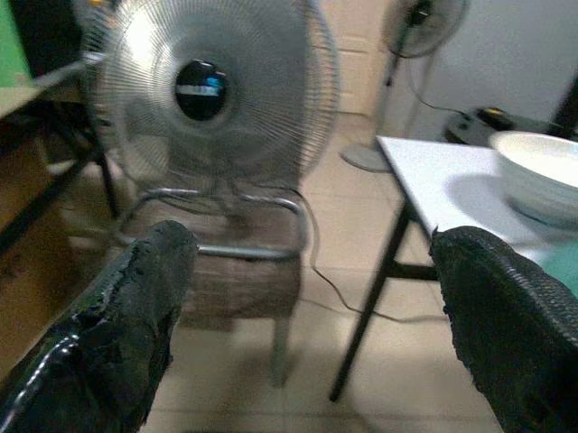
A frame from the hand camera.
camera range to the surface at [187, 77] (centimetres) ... 59
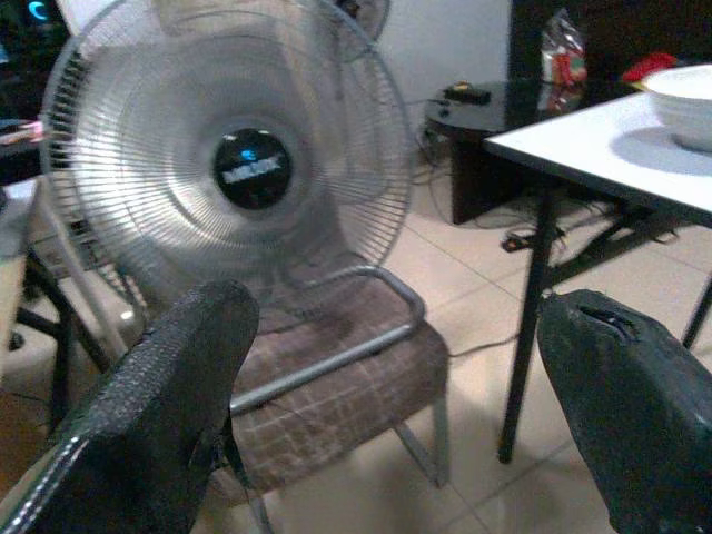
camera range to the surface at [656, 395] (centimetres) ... 6
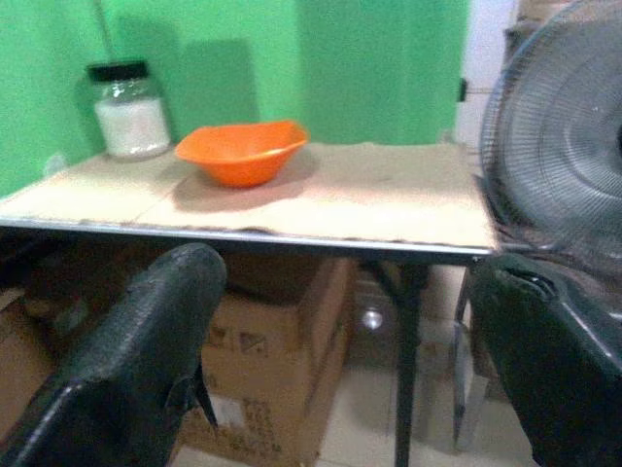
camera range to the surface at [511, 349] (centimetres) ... 8
